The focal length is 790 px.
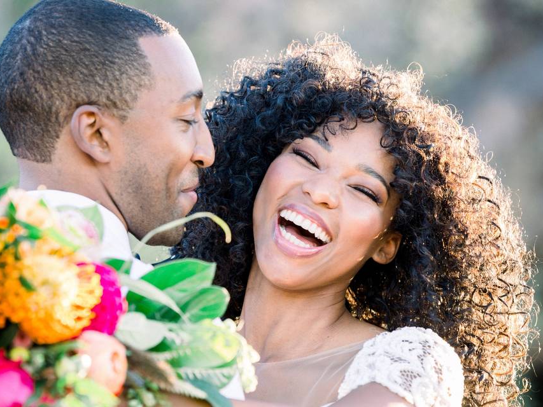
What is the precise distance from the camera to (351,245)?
3252mm

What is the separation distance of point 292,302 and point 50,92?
1.56 meters

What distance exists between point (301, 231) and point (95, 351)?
6.60ft

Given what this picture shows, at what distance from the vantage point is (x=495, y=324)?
3517 mm

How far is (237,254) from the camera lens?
3714 millimetres

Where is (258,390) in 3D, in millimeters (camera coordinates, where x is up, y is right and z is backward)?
(-731, -50, -3109)

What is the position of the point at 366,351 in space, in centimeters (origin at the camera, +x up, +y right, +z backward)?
(-56, 36, -298)

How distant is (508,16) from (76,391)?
6.41m

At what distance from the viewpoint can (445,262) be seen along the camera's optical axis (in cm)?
350

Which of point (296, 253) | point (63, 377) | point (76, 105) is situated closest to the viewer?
point (63, 377)

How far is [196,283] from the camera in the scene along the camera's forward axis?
168cm

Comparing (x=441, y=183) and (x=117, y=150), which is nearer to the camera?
(x=117, y=150)

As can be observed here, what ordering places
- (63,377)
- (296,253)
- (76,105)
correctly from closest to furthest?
(63,377) → (76,105) → (296,253)

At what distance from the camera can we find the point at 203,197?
3.90m

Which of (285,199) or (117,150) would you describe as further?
(285,199)

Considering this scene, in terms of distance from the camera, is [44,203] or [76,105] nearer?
[44,203]

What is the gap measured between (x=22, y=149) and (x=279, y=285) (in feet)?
4.46

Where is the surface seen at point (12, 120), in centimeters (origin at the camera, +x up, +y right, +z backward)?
(24, -74, -227)

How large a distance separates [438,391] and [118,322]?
1.52 m

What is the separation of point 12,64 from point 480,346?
7.50ft

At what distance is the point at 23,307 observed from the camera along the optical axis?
4.46 feet

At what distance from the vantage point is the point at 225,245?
387cm

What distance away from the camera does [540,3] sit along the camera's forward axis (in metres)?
6.80
